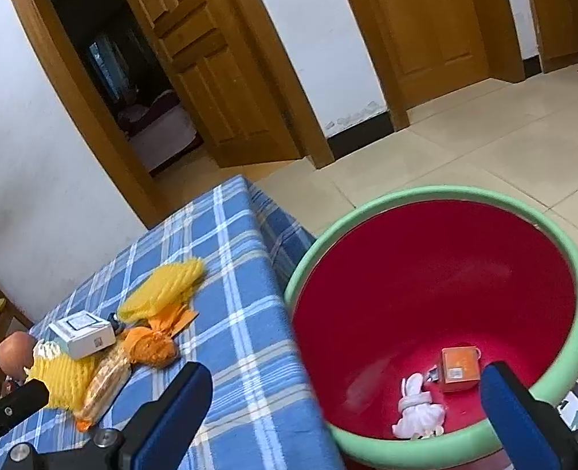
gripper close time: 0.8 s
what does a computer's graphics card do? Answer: It renders images and video for output to a display.
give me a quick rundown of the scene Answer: A cloth-covered surface on the left holds a small pile of mixed items, and a large round tub sits beside it with a couple of small things inside. Behind them are a pale tiled floor, white walls and brown wooden doors, one of them open to a darker room.
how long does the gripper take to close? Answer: 0.8 s
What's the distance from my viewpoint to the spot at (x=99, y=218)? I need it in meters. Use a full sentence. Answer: The camera is separated from the spot at (x=99, y=218) by 1.588 metres.
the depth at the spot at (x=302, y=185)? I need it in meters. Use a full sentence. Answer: The distance between the lens and the spot at (x=302, y=185) is 1.670 metres.
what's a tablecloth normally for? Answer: covering and protecting a table
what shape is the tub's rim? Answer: The rim is round.
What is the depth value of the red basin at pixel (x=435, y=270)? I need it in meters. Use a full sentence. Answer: The depth of the red basin at pixel (x=435, y=270) is 0.348 metres.
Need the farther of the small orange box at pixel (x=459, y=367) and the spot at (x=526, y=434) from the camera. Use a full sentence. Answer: Comparing how far the small orange box at pixel (x=459, y=367) and the spot at (x=526, y=434) are from the camera, the farther is the small orange box at pixel (x=459, y=367).
